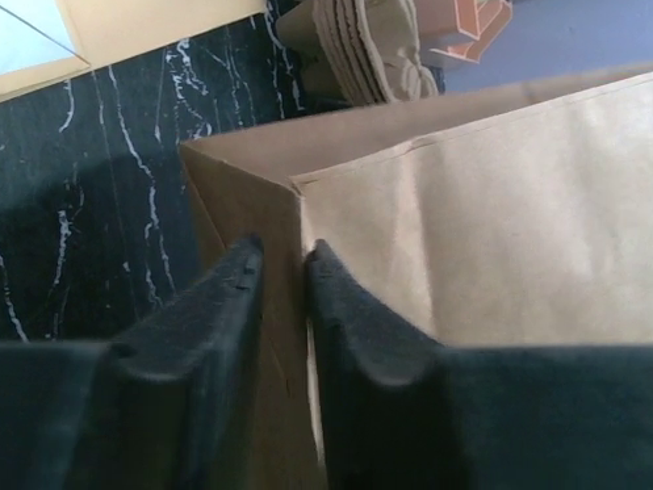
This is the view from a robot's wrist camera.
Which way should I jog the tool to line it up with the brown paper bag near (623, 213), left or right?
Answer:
right
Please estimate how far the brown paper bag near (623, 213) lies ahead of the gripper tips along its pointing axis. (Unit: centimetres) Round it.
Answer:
3
